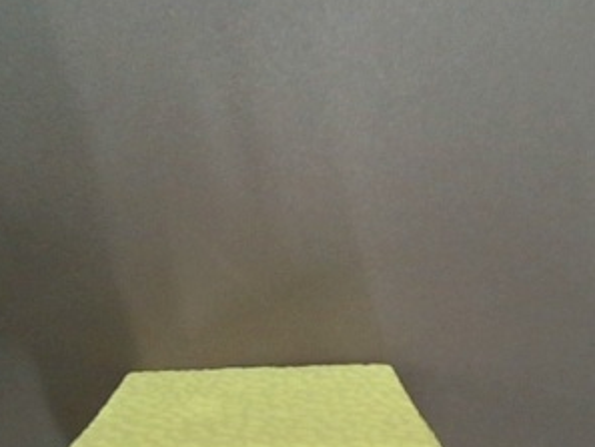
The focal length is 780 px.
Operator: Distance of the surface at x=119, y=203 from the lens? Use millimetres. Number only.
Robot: 169
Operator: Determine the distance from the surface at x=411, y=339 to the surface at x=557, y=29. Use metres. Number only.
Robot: 0.074
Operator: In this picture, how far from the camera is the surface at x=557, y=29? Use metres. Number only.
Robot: 0.168
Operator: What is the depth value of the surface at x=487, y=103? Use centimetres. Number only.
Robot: 17.0
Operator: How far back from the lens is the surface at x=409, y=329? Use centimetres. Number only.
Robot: 17.7
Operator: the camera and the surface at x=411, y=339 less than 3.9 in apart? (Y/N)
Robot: N.
